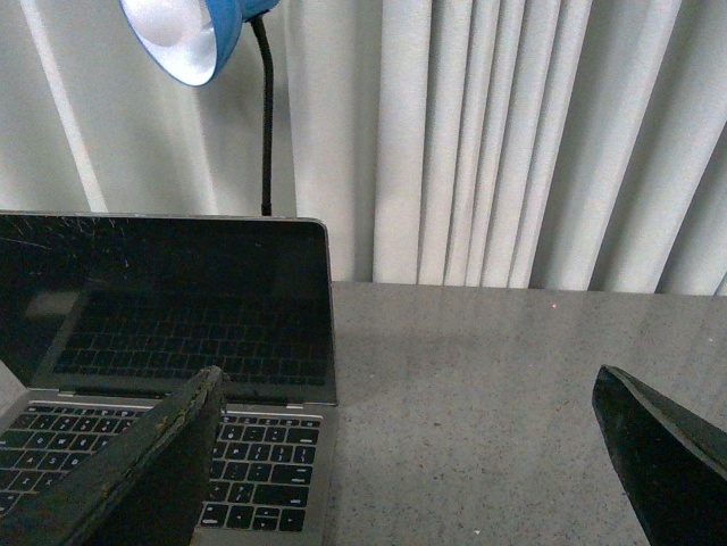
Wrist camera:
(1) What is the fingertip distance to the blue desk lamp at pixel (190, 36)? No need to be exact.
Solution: 14 in.
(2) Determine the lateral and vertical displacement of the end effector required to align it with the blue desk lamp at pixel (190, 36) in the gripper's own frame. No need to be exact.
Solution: Left by 6 in and up by 2 in.
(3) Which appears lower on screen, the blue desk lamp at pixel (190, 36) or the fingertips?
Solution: The fingertips.
